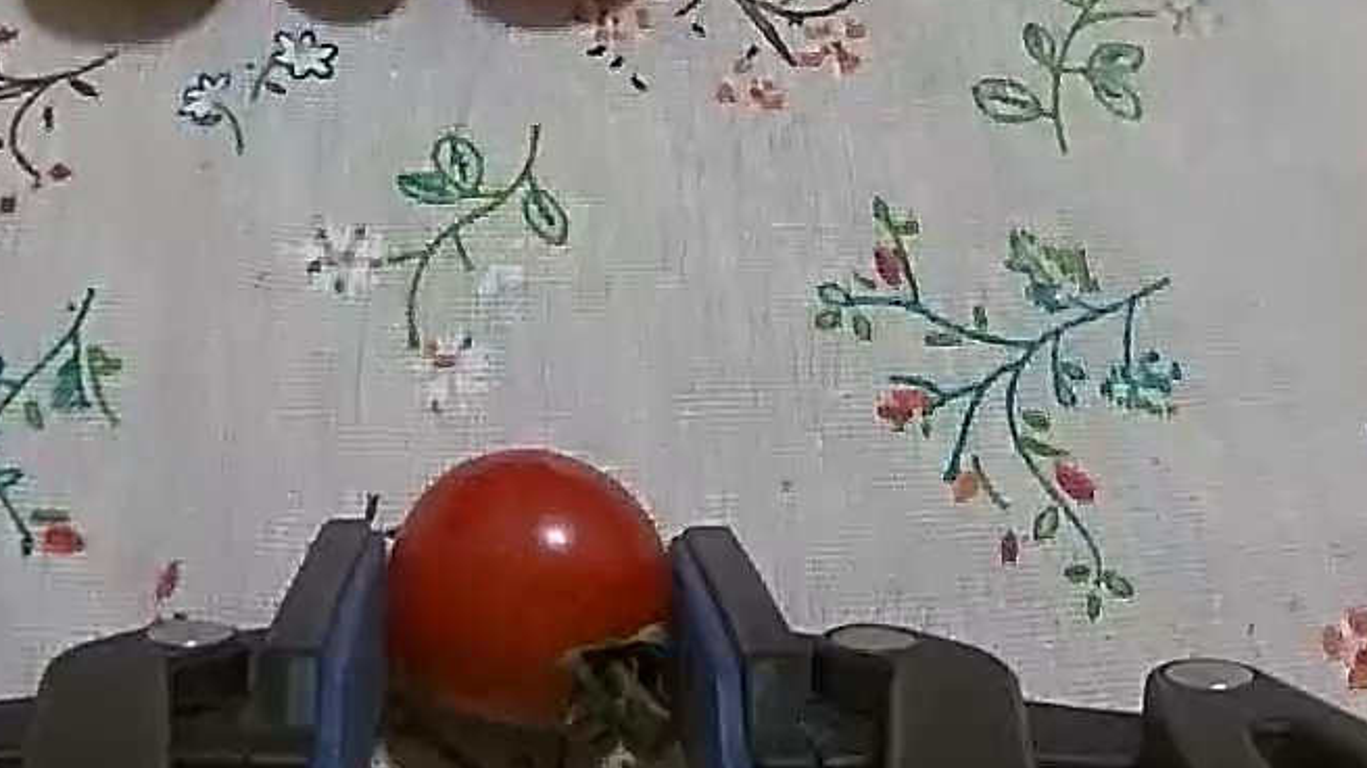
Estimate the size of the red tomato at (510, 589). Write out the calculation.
Real size ≈ 2.6 cm
Opposite edges: (411, 689), (617, 483)
Apparent size = √((617 - 411)² + (689 - 483)²) = 291 px
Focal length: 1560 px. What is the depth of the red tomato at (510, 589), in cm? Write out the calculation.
Depth = focal length · real size / apparent size = 1560 · 2.6 / 291 = 13.9 cm
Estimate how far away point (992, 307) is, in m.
0.191
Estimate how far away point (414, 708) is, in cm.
16.4
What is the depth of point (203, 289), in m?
0.194
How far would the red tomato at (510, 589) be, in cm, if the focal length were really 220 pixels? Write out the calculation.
Depth = focal length · real size / apparent size = 220 · 2.6 / 291 = 2.0 cm
